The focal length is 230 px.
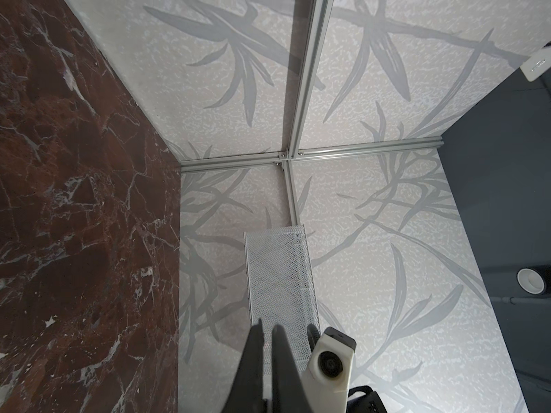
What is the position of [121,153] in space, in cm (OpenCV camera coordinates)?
(-28.7, -9.2, 42.3)

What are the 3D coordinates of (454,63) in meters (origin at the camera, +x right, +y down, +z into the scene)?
(0.435, -0.326, 0.580)

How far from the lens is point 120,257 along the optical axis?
1.281ft

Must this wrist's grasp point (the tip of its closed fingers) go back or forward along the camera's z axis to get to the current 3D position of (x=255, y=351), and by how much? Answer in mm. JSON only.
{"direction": "back", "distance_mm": 17}

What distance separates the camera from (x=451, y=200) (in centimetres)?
84.0

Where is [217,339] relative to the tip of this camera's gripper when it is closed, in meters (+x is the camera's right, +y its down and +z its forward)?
(-0.169, 0.318, 0.590)

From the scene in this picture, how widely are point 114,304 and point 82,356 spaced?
0.08 metres

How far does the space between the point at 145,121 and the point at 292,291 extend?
583 millimetres

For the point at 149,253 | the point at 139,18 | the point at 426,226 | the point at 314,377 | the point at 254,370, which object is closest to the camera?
the point at 254,370

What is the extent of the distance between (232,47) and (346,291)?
2.256 ft

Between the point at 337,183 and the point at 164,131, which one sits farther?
the point at 337,183

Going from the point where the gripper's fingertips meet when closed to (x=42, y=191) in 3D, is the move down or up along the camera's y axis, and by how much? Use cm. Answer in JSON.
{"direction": "up", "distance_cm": 6.7}

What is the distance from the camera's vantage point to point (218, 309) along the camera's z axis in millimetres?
708

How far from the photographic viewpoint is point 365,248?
779mm

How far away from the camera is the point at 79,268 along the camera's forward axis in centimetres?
30.0

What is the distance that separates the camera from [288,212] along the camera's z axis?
31.71 inches

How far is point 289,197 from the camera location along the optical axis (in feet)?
2.59

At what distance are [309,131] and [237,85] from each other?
28.5 cm

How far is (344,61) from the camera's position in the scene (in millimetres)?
527

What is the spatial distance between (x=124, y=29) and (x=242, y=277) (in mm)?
628

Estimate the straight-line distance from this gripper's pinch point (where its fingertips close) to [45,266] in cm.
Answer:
30.1

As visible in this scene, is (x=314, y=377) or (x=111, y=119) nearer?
(x=314, y=377)

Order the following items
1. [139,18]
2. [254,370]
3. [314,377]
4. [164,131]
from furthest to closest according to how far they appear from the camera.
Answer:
[164,131] → [139,18] → [314,377] → [254,370]

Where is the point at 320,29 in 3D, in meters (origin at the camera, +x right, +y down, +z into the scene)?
(0.081, -0.304, 0.427)

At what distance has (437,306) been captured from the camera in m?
0.74

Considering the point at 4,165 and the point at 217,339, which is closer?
the point at 4,165

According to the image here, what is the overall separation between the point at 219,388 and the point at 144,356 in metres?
0.31
